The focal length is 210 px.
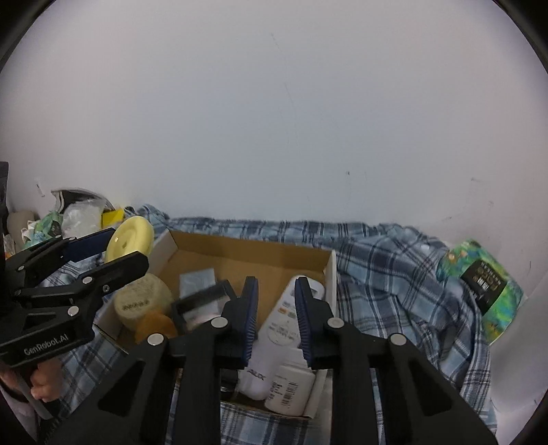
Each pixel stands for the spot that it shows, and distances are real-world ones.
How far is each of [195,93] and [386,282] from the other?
1.186ft

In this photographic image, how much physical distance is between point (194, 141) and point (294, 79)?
0.588 ft

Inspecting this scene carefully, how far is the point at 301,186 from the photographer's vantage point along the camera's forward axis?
31.5 cm

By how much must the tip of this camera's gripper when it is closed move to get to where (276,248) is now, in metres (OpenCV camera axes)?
(0.003, -0.013, 0.127)

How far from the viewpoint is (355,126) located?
0.802 ft

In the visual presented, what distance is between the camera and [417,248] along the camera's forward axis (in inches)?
8.56

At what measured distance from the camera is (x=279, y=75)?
0.220 metres

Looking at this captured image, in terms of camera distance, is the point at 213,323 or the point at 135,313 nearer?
the point at 213,323

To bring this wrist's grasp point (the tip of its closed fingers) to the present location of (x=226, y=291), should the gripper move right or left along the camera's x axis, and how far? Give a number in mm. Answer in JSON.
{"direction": "left", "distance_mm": 49}

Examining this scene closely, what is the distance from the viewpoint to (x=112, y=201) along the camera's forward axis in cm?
41.0

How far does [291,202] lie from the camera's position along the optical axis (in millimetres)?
334

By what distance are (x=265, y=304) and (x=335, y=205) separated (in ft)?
0.619

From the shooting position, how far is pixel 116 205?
1.359ft

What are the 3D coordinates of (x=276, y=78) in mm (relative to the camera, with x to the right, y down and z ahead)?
(5, -196, 223)

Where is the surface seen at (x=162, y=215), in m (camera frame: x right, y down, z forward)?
(-0.221, -0.028, 0.379)

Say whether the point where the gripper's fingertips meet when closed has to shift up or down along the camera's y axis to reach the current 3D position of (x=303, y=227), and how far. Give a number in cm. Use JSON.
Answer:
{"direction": "up", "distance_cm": 3.8}

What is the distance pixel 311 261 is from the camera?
25.2 centimetres

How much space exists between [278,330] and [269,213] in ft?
0.687

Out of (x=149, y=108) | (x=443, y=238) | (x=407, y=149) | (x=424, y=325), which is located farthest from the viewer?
(x=443, y=238)

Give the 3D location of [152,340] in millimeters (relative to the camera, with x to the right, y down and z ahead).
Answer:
(-47, 44, 64)

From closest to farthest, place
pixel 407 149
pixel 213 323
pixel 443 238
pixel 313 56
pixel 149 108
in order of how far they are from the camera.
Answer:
pixel 213 323 < pixel 313 56 < pixel 407 149 < pixel 149 108 < pixel 443 238

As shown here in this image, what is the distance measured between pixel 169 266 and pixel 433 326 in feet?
1.145

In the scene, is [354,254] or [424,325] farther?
[354,254]

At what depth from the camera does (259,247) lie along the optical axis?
0.860ft

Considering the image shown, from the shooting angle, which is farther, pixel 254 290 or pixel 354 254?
pixel 354 254

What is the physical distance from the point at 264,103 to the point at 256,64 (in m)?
0.059

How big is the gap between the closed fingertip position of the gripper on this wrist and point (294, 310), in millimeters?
90
